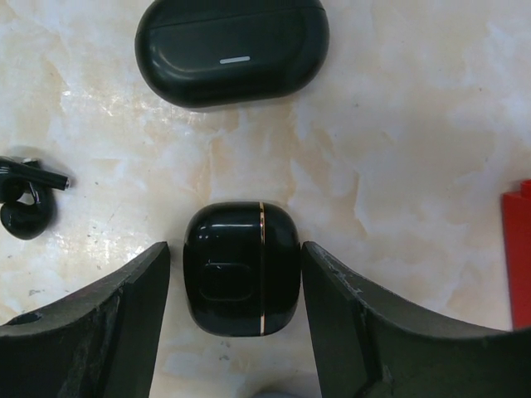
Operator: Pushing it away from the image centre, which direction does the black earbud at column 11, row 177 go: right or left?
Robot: Left
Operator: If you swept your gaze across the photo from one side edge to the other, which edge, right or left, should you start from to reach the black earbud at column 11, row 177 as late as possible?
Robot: Right
